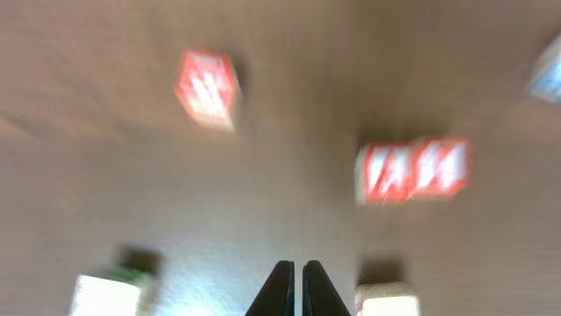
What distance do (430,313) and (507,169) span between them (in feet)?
0.40

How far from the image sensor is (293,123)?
9.52 inches

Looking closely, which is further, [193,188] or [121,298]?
[193,188]

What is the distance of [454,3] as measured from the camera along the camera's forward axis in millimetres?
249

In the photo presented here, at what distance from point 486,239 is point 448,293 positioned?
1.90 inches

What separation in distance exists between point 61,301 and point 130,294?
0.07 m

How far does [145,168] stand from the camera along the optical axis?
0.791ft

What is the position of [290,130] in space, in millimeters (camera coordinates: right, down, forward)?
(8, -20, 241)

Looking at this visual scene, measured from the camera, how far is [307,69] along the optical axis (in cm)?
24.6

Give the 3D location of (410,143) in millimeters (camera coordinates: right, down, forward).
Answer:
(97, -11, 237)

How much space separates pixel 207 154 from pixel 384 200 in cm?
13.4

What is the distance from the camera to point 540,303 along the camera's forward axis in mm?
221

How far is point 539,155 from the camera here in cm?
23.3

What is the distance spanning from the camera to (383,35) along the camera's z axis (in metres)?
0.25

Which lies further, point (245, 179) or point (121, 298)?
point (245, 179)

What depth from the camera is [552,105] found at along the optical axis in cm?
23.7

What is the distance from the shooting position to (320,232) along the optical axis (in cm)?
23.2

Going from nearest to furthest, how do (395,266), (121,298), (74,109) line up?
(121,298) → (395,266) → (74,109)

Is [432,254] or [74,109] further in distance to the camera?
[74,109]

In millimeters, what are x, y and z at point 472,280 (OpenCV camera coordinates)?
(139, 88, 225)

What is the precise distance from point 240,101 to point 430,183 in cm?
14.2

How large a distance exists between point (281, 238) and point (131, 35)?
0.628 feet

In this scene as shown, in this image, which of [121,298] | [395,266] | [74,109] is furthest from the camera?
[74,109]
